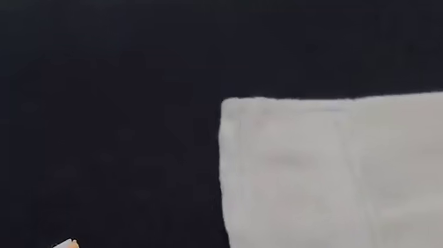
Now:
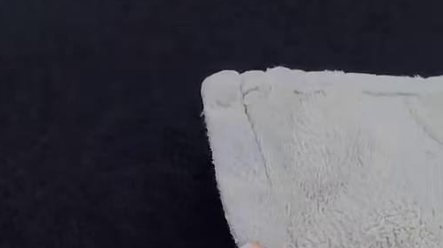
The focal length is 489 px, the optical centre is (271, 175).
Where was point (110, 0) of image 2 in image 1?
[190, 35]
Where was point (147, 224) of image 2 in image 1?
[191, 156]
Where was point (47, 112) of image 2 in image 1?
[144, 92]
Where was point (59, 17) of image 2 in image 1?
[157, 39]
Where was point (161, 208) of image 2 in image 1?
[201, 150]
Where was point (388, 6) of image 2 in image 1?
[363, 61]
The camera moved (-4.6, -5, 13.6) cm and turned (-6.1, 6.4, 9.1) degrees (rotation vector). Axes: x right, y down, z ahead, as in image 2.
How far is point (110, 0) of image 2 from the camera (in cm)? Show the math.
Match in image 1: (190, 35)
Lens distortion: too large to triangulate
Depth ≈ 21.1 cm
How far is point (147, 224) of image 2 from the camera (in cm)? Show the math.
Match in image 1: (191, 156)
Lens distortion: small
Corrected for the turn = (191, 156) rotated by (6.1, -6.4, -9.1) degrees = (127, 120)
Parallax in y = 120 - 224 = -104 px
Pixels from centre = 120 - 175 = -55 px
Depth = (focal length · move down - pixels from centre · move ahead) / parallax = (489 · (-5) - (-55) · 13.6) / (-104) = (-2445 - (-748)) / (-104) = -1697 / (-104) = 16.3 cm
